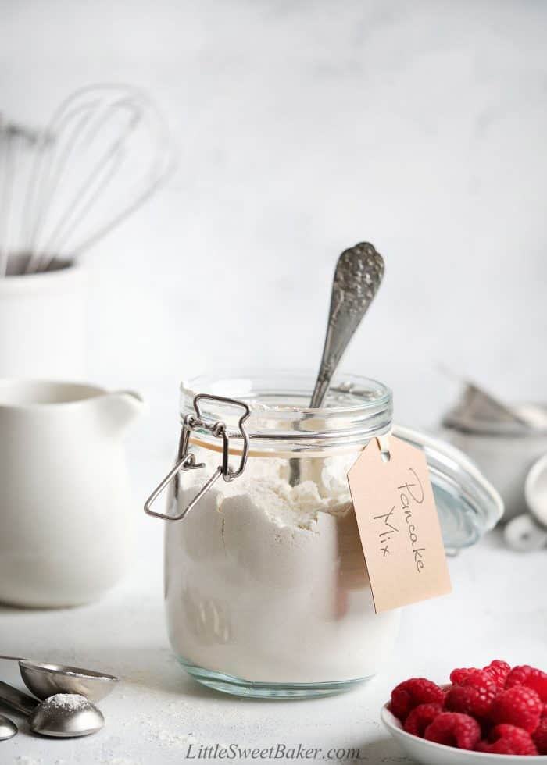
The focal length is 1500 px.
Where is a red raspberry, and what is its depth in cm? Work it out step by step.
Position in the image: (508, 741)
Endpoints: (479, 741), (533, 741)
Size in pixels = 533 - 479 = 54 px
Actual size ~ 2.0 cm
Depth = focal length * actual size / size in pixels = 1500 * 2.0 / 54 = 55.6 cm
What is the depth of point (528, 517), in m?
0.881
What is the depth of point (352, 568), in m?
0.639
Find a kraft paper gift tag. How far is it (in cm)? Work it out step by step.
Position in the image: (398, 524)
Endpoints: (382, 437), (412, 601)
Size in pixels = sqrt((412 - 382)**2 + (601 - 437)**2) = 167 px
Actual size ~ 7.2 cm
Depth = focal length * actual size / size in pixels = 1500 * 7.2 / 167 = 64.7 cm
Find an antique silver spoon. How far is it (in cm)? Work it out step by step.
Position in the image: (343, 317)
Endpoints: (291, 485), (369, 244)
Size in pixels = sqrt((369 - 291)**2 + (485 - 244)**2) = 253 px
Actual size ~ 11.4 cm
Depth = focal length * actual size / size in pixels = 1500 * 11.4 / 253 = 67.6 cm
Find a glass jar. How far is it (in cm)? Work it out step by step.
Position in the image: (284, 535)
Endpoints: (262, 695), (305, 376)
Size in pixels = sqrt((305 - 262)**2 + (695 - 376)**2) = 322 px
Actual size ~ 13.7 cm
Depth = focal length * actual size / size in pixels = 1500 * 13.7 / 322 = 63.8 cm
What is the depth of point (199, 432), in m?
0.660
